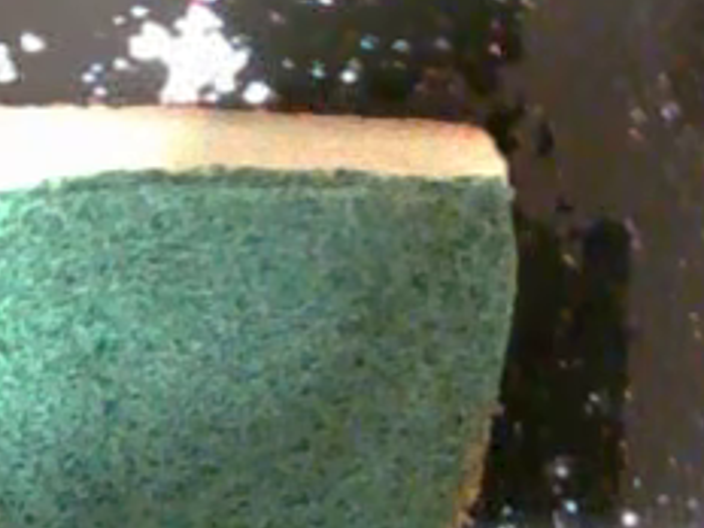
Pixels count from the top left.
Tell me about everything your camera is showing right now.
I can see a close view of what looks like a scouring sponge, with a rough green face and a pale peach-coloured layer along one edge. Around it is a dark brown and black background with bright white glints and small coloured specks. The picture is quite blurry, and part of the sponge is cut off by the frame.
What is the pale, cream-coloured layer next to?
The pale layer is right next to the rough green layer, along its top edge in the picture.
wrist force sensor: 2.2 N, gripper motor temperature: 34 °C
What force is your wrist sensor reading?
My wrist force sensor is reading 2.2 N.
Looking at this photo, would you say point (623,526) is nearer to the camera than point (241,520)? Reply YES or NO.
NO
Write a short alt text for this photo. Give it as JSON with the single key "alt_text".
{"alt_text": "Blurry close-up of a sponge with a rough green side and a pale edge, on a dark, shiny surface."}
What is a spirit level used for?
A spirit level is used to check whether a surface is perfectly horizontal or vertical.
